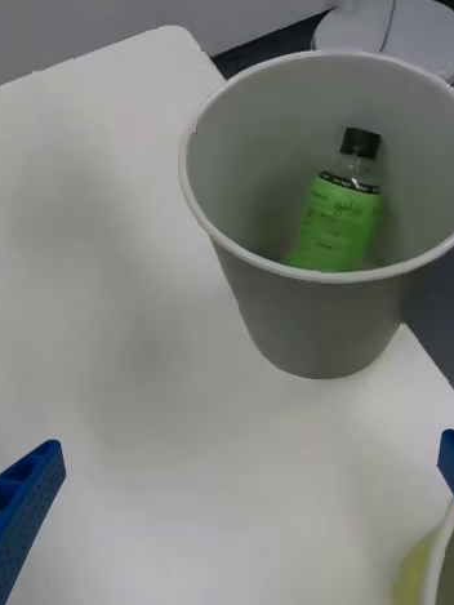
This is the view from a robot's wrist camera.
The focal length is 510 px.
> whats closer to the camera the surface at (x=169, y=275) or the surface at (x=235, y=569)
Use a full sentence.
Looking at the surface at (x=169, y=275) and the surface at (x=235, y=569), what sits nearer the lens is the surface at (x=235, y=569).
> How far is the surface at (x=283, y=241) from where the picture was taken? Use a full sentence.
The camera depth at the surface at (x=283, y=241) is 53.6 cm.
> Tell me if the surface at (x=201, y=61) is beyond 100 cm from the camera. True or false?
False.
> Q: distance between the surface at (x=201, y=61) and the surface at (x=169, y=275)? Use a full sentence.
The distance from the surface at (x=201, y=61) to the surface at (x=169, y=275) is 38.0 cm.
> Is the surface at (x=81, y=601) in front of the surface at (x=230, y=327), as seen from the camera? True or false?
True.
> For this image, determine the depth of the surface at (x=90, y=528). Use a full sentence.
The surface at (x=90, y=528) has a depth from the camera of 45.4 cm.
